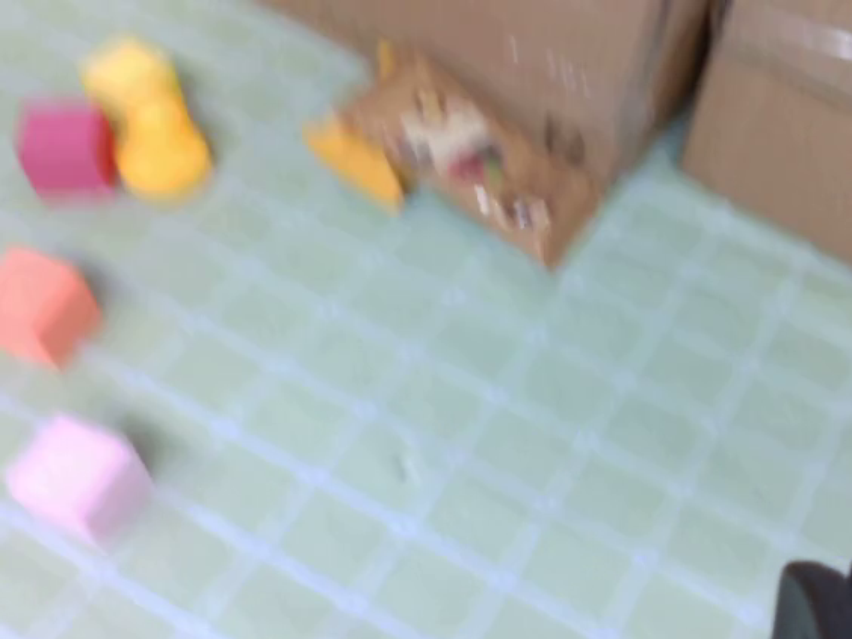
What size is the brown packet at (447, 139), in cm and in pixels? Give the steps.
True size ~ 13.0 cm
Opposite edges: (373, 87), (577, 232)
Apparent size = sqrt((577 - 373)**2 + (232 - 87)**2) = 250 px
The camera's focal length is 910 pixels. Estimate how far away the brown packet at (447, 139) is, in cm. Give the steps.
Distance from the camera = focal length * true size / apparent size = 910 * 13.0 / 250 = 47.3 cm
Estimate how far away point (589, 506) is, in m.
0.398
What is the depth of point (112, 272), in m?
0.453
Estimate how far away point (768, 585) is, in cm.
38.4
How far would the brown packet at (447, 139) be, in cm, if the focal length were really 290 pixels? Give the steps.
Distance from the camera = focal length * true size / apparent size = 290 * 13.0 / 250 = 15.1 cm
